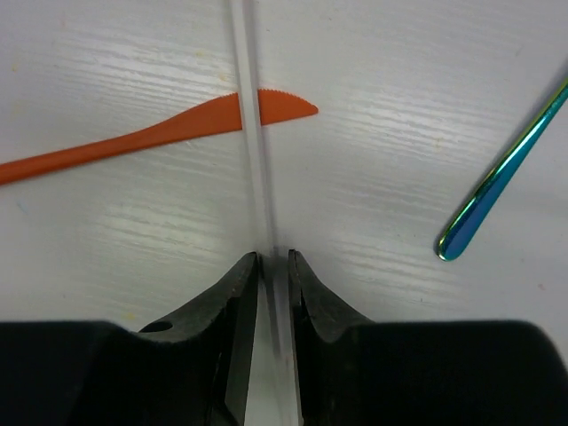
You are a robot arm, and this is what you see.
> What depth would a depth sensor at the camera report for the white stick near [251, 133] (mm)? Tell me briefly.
It's about 139 millimeters away.
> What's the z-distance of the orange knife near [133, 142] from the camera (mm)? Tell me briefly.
Its depth is about 140 millimeters.
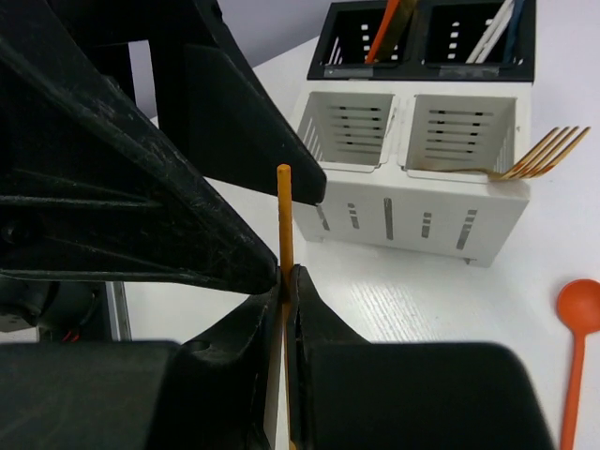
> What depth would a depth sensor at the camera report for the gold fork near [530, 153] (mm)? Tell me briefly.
It's about 202 millimeters away.
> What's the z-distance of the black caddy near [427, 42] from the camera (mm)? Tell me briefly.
Its depth is about 323 millimeters.
